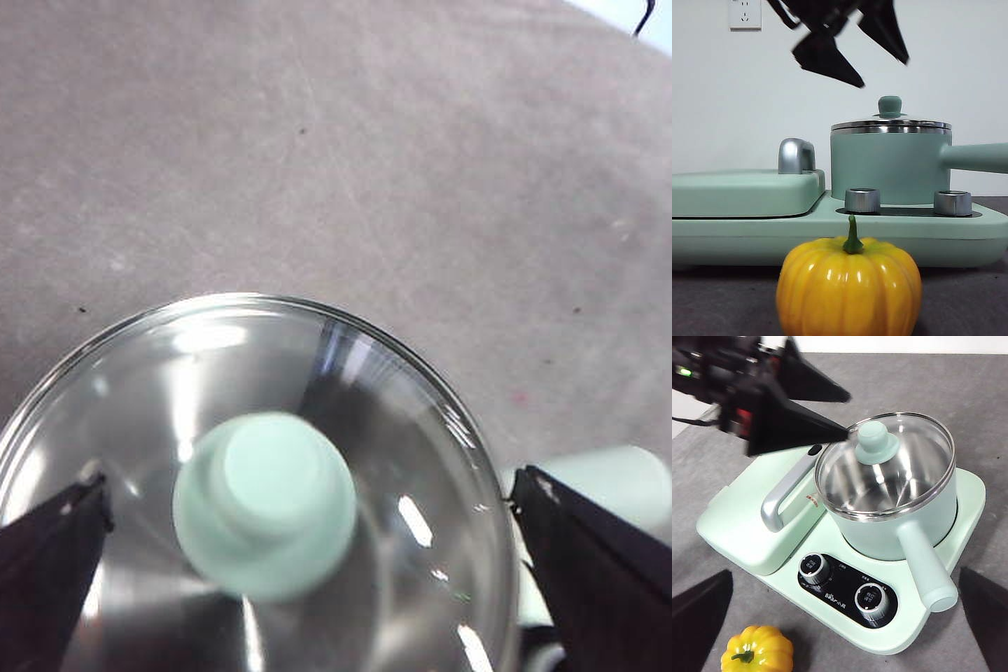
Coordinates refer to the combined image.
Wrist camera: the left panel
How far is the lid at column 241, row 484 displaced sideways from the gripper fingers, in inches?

It's 0.7 inches left.

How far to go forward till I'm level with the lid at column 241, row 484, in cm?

About 2.7 centimeters.

